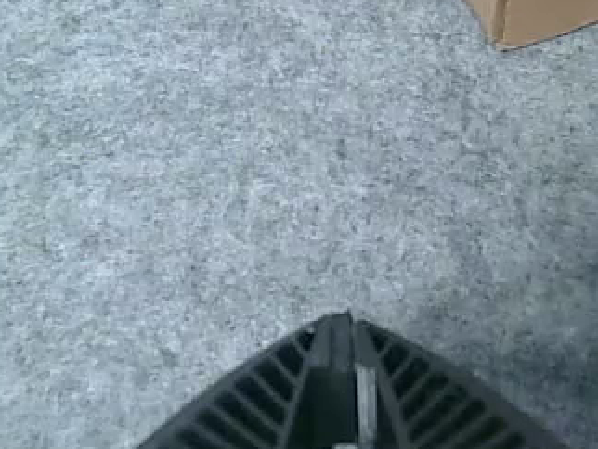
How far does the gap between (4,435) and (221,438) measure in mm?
95

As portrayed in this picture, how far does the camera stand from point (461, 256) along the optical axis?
193 mm

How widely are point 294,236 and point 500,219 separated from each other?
4.9cm

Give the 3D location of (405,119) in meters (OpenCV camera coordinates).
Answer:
(0.027, -0.027, 0.213)

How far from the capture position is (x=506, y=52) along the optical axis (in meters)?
0.220

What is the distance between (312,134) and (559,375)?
0.278ft

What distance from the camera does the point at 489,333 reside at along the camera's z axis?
0.184 m

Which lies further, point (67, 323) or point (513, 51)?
point (513, 51)

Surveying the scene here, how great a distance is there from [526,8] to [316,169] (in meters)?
0.067

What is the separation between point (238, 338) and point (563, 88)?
0.345 ft

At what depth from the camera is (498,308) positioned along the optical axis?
0.186 m

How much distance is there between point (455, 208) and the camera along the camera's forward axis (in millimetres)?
199

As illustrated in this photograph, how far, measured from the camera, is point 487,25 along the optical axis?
21.7cm

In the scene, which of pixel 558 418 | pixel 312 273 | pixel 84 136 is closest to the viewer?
pixel 558 418

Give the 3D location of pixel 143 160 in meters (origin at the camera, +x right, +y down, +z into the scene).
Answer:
(-0.038, -0.016, 0.214)

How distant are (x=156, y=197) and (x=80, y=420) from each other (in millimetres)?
54

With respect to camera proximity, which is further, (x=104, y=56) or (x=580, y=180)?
(x=104, y=56)

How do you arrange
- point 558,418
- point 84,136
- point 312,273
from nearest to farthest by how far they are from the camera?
point 558,418
point 312,273
point 84,136

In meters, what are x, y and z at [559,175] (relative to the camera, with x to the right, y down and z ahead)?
(0.064, -0.012, 0.201)

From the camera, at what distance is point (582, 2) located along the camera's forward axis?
0.686 feet

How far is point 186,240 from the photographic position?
0.202m

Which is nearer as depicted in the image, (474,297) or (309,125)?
(474,297)

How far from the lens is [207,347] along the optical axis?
189 millimetres
